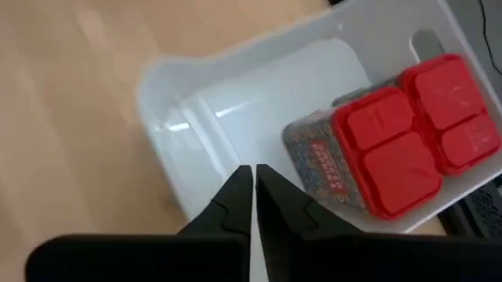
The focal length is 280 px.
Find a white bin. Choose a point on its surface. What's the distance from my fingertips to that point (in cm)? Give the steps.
Where the fingertips would meet: at (253, 175), depth: about 10.9 cm
White bin: at (219, 101), depth: about 22.6 cm
Ahead = object depth - fingertip depth = 22.6 - 10.9 = 11.7 cm
Right of the fingertips: about -1.6 cm
Down from the fingertips: about -3.9 cm
Straight-line distance = sqrt(ahead^2 + right^2 + down^2) = sqrt(11.7^2 + (-1.6)^2 + (-3.9)^2) = 12.4 cm
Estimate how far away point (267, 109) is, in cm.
23.1
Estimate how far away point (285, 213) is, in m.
0.068
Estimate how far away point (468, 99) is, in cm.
16.3
